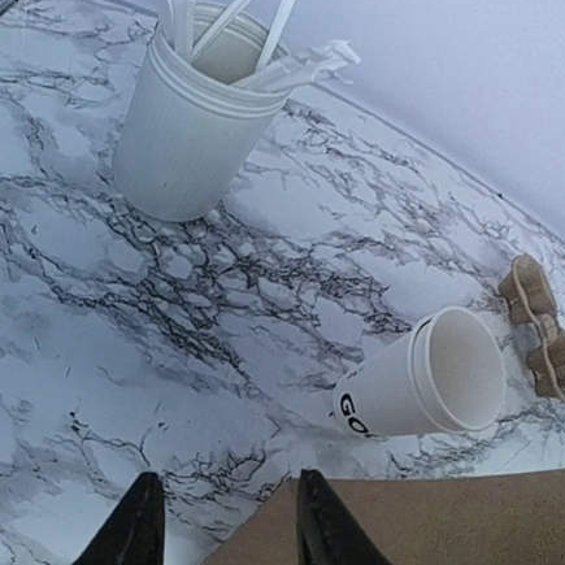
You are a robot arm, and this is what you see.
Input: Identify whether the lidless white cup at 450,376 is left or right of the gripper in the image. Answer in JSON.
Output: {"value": "right"}
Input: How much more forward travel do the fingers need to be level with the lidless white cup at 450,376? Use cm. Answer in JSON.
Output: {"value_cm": 17.9}
